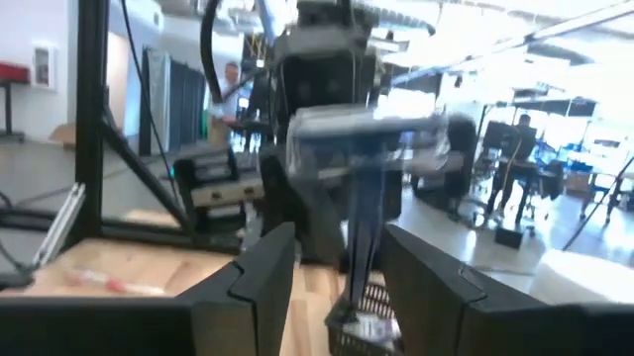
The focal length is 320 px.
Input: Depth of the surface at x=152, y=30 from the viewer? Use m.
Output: Approximately 4.456 m.
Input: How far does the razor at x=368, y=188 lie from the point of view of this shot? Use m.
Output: Its depth is about 0.101 m.
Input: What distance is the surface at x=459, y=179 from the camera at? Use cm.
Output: Somewhere near 21.2 cm.
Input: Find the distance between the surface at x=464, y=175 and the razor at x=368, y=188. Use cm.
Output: Best guess: 13.5 cm.
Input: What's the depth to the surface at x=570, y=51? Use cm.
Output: The surface at x=570, y=51 sits about 412.0 cm away.
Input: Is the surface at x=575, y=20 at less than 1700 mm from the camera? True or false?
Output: False
